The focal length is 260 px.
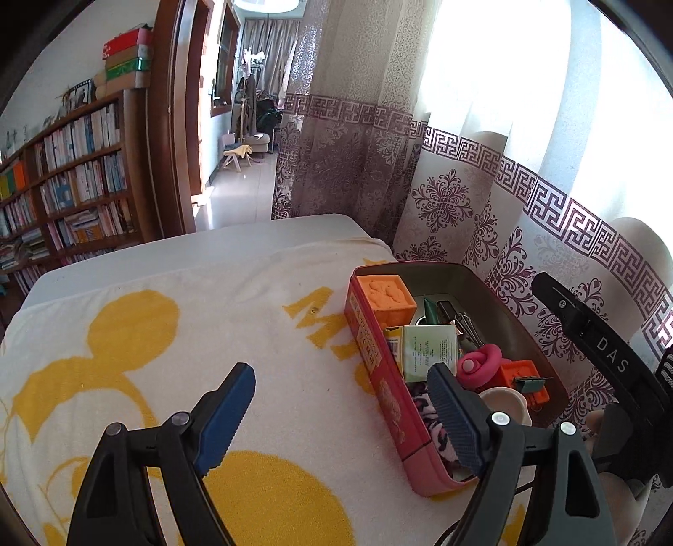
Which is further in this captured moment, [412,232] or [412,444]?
[412,232]

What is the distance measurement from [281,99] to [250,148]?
1.00 meters

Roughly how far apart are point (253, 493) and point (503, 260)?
1.182 feet

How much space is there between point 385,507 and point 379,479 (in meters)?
0.03

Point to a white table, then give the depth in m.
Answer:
[168, 252], 0.383 m

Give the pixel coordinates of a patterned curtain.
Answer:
[483, 201]

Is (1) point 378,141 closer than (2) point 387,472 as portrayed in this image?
No

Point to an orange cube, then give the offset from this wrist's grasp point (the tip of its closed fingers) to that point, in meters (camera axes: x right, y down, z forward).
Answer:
(389, 296), offset (0.051, -0.034, 0.135)

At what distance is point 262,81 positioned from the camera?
8.597 ft

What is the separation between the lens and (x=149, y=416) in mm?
177

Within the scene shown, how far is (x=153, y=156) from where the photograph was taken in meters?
0.93

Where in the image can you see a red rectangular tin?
(380,390)

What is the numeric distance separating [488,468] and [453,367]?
5.96 inches

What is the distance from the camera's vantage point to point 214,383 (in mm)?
221

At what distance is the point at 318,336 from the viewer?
0.28 meters

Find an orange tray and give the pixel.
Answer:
(523, 375)

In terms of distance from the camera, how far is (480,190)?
16.42 inches

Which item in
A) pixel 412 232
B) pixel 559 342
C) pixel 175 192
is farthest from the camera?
pixel 175 192

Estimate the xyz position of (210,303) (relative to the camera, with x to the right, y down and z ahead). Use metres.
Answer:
(-0.165, 0.010, 0.300)

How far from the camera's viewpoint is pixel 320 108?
38.5cm

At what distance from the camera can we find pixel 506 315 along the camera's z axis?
0.892ft

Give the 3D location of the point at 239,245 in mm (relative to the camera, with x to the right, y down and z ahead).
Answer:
(-172, -87, 414)

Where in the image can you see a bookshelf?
[62,181]
